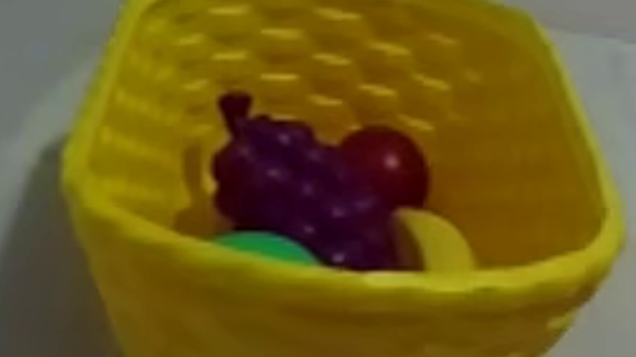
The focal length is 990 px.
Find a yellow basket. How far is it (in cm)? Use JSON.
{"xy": [333, 343], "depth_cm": 29.5}
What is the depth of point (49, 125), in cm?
54.9
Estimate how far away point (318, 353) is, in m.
0.30
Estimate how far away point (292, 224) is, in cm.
38.8
